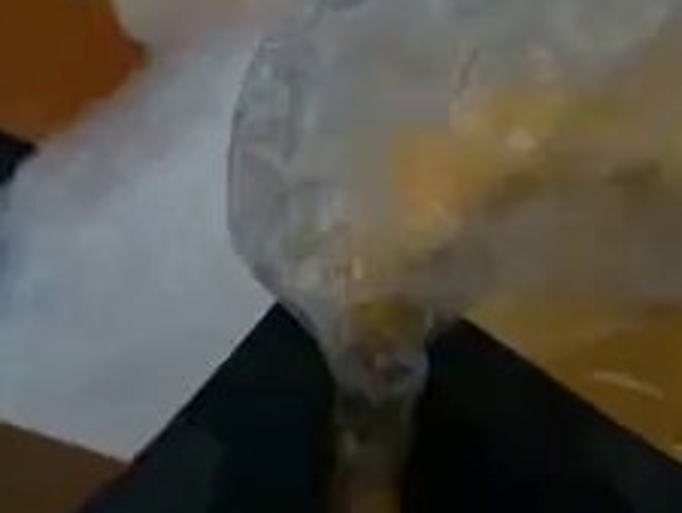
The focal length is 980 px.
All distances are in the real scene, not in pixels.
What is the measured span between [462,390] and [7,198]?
0.48 m

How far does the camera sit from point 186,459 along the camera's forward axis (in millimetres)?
67

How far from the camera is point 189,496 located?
62 millimetres

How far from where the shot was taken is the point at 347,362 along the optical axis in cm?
9.0

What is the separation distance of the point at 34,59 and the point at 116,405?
0.19m

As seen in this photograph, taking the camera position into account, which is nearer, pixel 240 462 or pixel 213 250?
pixel 240 462

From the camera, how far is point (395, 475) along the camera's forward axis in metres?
0.09

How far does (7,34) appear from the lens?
0.45 meters

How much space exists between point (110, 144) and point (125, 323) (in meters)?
0.11

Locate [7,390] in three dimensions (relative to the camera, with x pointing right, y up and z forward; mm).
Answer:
(-146, -58, 427)

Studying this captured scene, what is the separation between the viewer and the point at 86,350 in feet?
1.32

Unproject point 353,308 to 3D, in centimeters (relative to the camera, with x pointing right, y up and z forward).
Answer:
(0.1, -0.5, 9.6)

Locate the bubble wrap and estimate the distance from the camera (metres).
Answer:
(341, 332), 0.092 metres

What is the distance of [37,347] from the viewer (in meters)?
0.43

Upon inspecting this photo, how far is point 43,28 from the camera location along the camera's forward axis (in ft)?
1.50

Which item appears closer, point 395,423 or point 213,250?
point 395,423
